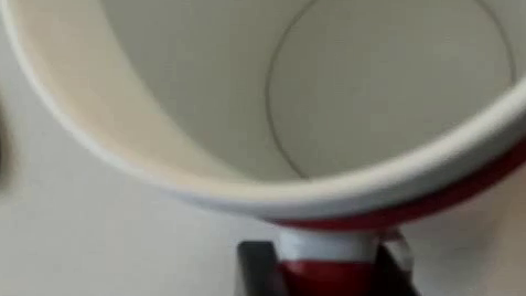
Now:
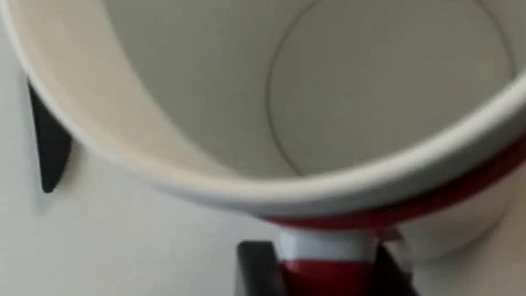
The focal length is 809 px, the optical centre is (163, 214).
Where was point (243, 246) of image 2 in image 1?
on the gripper
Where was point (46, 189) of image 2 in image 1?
out of view
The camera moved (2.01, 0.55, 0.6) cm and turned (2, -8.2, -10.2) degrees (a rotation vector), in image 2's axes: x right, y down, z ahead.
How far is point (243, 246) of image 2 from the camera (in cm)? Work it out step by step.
Same point in image 1: it moves with the camera, so can't triangulate
Estimated depth ~ 16.5 cm
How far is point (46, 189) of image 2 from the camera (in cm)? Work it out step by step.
Same point in image 1: out of view, so can't triangulate
Estimated depth ~ 28.0 cm
